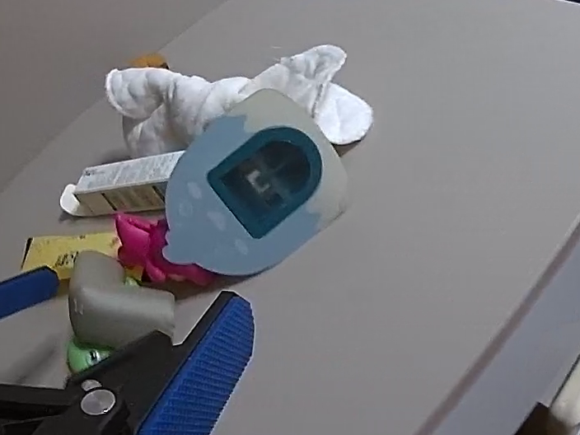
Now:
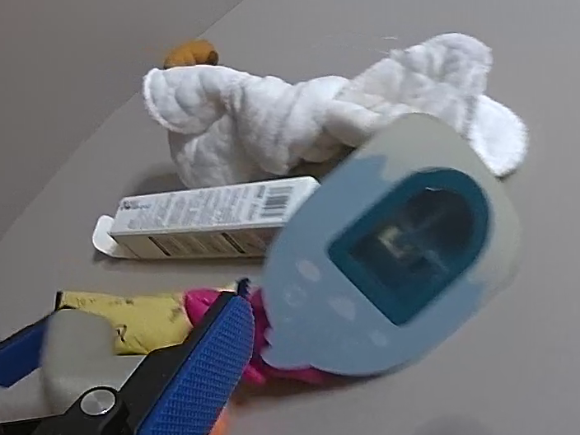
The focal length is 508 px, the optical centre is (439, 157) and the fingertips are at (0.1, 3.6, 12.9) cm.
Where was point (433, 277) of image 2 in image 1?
[281, 205]
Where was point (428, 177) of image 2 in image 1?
[276, 132]
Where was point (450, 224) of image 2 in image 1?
[294, 169]
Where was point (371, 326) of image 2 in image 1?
[236, 236]
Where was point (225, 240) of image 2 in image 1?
[155, 194]
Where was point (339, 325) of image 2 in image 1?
[214, 233]
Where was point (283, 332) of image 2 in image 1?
[176, 234]
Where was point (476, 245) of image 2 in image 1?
[312, 185]
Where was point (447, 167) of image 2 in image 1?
[289, 127]
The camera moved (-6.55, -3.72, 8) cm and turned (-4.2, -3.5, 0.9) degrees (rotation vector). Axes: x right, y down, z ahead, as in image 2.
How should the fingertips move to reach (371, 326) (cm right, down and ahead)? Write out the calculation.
In image 1: (236, 236)
Lens distortion: large, but it has little effect on this depth
Without the rotation = (236, 236) rotated by (4.2, 3.5, -0.9) degrees = (274, 200)
Parallax in y = 200 - 326 = -126 px
Pixels from centre = 200 - 157 = 43 px
Depth = (focal length · move down - pixels from centre · move ahead) / parallax = (508 · (-3.72) - 43 · 8) / (-126) = (-1889.76 - 344) / (-126) = -2233.76 / (-126) = 17.7 cm
Right of the camera ≈ -2.5 cm
Down from the camera ≈ 6.2 cm
From the fingertips = (right, down, depth) - fingertips = (-2.5, 6.2, 17.7) - (0.1, 3.6, 12.9) = (-2.6, 2.6, 4.8) cm
Would closing now pinch that exact spot? no
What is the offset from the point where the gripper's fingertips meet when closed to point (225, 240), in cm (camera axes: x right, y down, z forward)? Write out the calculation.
In image 1: (155, 194)
Lens distortion: large, but it has little effect on this depth
Without the rotation = (155, 194) rotated by (4.2, 3.5, -0.9) degrees = (195, 160)
Parallax in y = 160 - 240 = -80 px
Pixels from centre = 160 - 157 = 3 px
Depth = (focal length · move down - pixels from centre · move ahead) / parallax = (508 · (-3.72) - 3 · 8) / (-80) = (-1889.76 - 24) / (-80) = -1913.76 / (-80) = 23.9 cm
Right of the camera ≈ -10.9 cm
Down from the camera ≈ 4.3 cm
From the fingertips = (right, down, depth) - fingertips = (-10.9, 4.3, 23.9) - (0.1, 3.6, 12.9) = (-11.0, 0.7, 11.0) cm
Would closing now pinch that exact spot? no
